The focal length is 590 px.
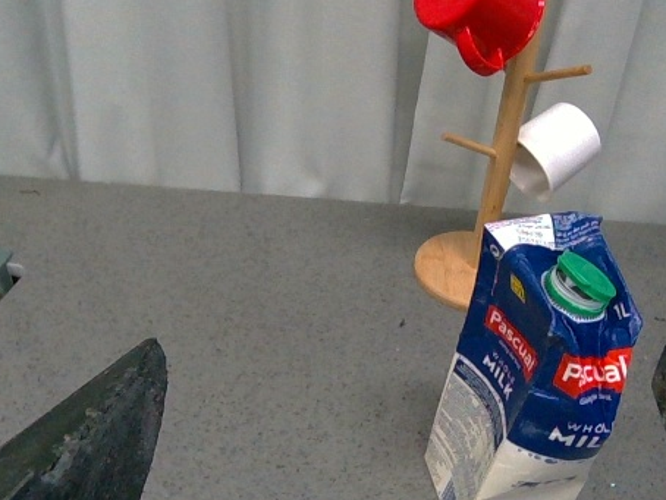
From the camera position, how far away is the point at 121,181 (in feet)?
2.392

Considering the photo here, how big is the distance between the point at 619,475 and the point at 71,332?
448 mm

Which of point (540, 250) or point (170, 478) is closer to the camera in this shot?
point (540, 250)

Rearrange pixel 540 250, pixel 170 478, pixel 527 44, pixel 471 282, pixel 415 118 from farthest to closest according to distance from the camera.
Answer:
pixel 415 118, pixel 471 282, pixel 527 44, pixel 170 478, pixel 540 250

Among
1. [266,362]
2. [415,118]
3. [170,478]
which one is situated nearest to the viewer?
[170,478]

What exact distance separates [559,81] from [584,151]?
130mm

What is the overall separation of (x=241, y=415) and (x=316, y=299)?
0.150m

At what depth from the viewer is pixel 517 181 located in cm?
57.5

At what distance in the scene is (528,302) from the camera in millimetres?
272

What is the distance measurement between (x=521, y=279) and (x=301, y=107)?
447 mm

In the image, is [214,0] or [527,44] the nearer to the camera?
[527,44]

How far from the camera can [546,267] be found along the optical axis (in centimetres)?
27.9

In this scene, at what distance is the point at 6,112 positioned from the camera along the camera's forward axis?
689mm

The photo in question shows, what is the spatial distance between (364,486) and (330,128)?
1.342 feet

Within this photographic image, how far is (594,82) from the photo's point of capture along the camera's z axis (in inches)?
24.15

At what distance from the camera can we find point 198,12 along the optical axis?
24.07 inches

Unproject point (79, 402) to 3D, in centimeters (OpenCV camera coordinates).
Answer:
(-3.5, 2.1, 8.1)

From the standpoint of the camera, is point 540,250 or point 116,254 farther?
point 116,254

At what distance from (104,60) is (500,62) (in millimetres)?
440

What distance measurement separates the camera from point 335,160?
0.693 m

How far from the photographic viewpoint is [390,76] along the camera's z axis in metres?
0.629

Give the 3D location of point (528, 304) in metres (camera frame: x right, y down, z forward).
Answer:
(0.092, 0.026, 0.273)

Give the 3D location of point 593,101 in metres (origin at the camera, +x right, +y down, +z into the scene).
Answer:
(0.282, -0.160, 0.625)
